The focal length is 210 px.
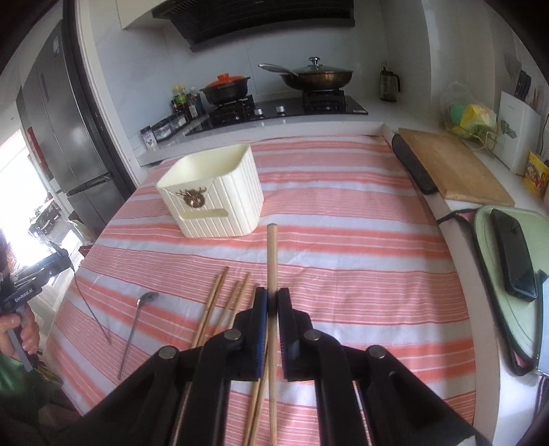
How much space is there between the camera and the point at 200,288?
1.024ft

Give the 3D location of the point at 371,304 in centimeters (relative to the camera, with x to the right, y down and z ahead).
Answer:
(13.1, 8.7, 24.3)

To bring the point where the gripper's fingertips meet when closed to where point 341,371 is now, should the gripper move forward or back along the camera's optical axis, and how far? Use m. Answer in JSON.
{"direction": "back", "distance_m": 0.074}

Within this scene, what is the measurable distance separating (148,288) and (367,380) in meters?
0.38

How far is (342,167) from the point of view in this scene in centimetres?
47.2

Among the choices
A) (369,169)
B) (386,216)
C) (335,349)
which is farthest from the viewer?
(369,169)

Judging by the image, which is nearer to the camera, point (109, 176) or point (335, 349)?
point (335, 349)

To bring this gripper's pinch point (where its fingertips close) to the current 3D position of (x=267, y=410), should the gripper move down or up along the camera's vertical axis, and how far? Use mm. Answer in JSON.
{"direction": "down", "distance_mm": 158}

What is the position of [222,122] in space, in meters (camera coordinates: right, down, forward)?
(-0.212, -0.497, 0.804)

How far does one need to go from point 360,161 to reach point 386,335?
0.43m

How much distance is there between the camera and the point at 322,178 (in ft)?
1.47

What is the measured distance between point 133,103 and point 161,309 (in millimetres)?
989

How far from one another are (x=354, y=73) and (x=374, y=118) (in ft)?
1.80

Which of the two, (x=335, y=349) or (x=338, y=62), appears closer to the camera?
(x=335, y=349)

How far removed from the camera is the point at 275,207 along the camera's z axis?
407mm

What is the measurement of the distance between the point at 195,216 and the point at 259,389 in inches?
11.38

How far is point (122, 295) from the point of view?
0.33 meters

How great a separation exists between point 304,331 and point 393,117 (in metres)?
0.82

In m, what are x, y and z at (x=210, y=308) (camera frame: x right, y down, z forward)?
(-0.087, 0.102, 0.282)

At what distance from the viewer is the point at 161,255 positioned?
381 mm

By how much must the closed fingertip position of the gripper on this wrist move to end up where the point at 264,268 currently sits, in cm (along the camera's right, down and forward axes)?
(-1.1, 1.0, 18.6)

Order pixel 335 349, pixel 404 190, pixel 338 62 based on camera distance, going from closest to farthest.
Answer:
pixel 335 349, pixel 404 190, pixel 338 62

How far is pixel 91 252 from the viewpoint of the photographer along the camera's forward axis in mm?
444

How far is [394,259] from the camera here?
279 millimetres

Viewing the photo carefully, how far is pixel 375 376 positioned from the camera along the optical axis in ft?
0.17

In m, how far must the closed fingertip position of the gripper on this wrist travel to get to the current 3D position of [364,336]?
0.16

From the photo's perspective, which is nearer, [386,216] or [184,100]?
[386,216]
